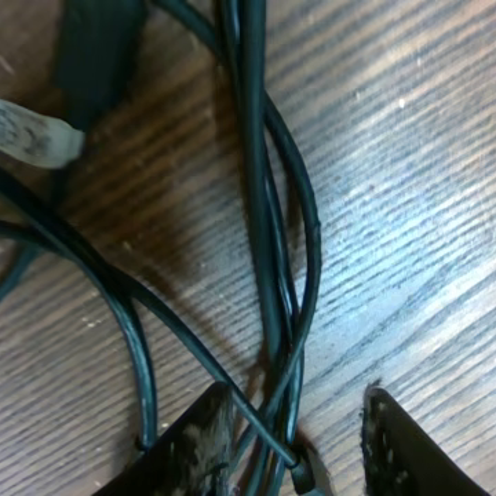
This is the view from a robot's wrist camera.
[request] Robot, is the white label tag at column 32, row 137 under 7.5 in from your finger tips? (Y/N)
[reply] Y
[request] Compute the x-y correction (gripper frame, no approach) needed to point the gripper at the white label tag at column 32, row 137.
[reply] left: 2.1 in, then up: 2.1 in
